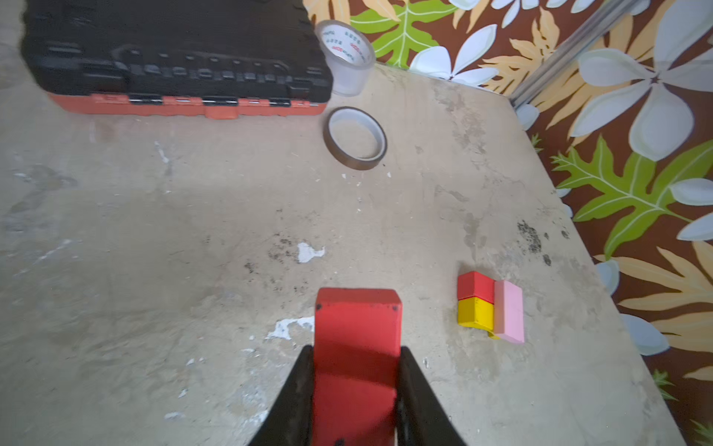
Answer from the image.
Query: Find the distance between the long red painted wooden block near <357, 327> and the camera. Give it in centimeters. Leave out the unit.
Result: 8.2
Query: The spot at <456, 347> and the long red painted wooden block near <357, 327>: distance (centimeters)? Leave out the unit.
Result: 26.5
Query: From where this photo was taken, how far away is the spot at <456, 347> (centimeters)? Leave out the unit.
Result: 29.3
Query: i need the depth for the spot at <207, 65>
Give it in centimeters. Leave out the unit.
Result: 24.3
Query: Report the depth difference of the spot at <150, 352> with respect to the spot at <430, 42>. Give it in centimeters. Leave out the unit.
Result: -29.6
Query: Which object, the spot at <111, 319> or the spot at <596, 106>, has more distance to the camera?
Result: spot at <596, 106>
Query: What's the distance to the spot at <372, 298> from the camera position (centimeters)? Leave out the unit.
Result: 8.6
